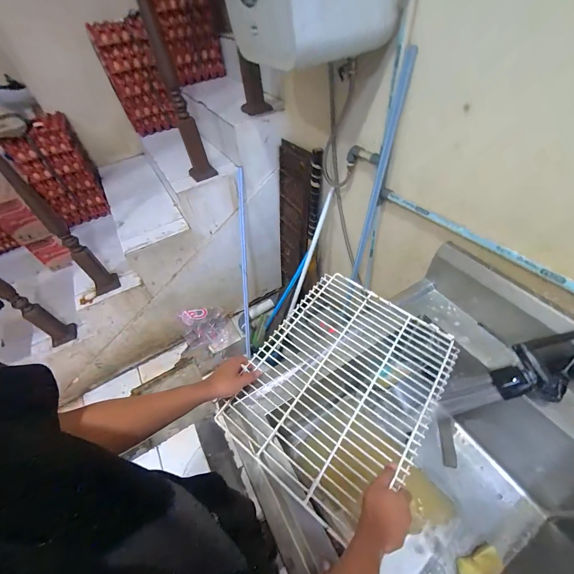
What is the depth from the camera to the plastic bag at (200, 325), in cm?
158.2
